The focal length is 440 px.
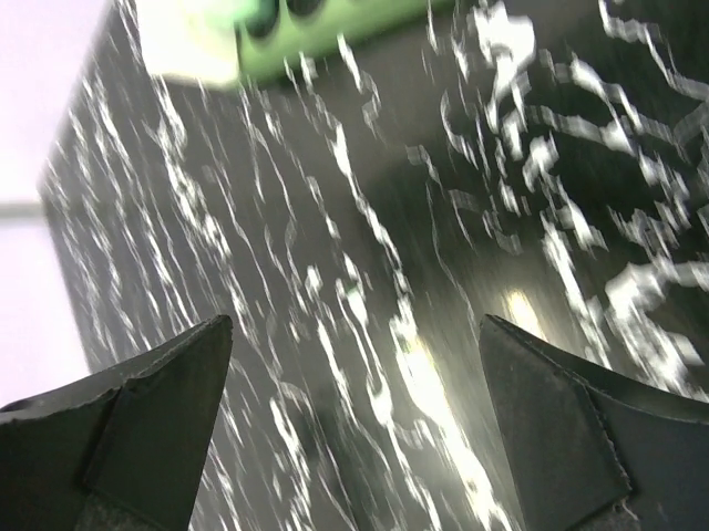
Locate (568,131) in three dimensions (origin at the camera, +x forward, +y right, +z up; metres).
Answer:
(0.208, 0.102, 0.067)

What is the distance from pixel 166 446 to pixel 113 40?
0.59 metres

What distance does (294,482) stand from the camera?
1.326ft

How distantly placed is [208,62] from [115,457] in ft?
0.95

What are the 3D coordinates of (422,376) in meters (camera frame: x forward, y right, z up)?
(0.287, 0.042, -0.071)

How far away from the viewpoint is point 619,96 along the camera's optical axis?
0.632 feet

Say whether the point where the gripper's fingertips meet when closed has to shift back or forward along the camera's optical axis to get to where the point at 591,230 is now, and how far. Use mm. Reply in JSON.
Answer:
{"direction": "forward", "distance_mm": 59}

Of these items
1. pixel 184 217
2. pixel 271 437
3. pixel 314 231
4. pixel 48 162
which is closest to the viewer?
pixel 314 231

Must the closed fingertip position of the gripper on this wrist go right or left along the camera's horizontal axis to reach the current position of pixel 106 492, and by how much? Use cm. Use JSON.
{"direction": "left", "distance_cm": 4.3}

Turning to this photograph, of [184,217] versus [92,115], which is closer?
[184,217]

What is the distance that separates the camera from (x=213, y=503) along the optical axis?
52.3cm

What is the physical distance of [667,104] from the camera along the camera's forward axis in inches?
7.16

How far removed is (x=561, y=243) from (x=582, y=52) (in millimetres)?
90

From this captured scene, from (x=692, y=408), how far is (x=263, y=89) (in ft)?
1.17

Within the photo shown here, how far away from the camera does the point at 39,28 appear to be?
504mm

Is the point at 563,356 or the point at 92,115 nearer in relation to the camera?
the point at 563,356

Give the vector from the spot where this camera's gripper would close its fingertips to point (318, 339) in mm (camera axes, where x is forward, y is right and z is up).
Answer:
(202, -31, -36)

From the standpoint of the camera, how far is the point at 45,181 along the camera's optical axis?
2.586ft

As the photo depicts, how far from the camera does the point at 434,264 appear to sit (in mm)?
269

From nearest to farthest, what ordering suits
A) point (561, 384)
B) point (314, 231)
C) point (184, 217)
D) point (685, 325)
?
1. point (561, 384)
2. point (685, 325)
3. point (314, 231)
4. point (184, 217)

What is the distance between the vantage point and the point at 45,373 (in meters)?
0.77

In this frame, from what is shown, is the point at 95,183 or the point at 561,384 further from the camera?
the point at 95,183

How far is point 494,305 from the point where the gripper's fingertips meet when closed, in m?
0.13

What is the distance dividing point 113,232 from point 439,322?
0.52 meters

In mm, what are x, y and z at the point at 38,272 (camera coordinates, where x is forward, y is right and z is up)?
(816, -610, -5)

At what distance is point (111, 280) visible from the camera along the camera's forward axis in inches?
25.15
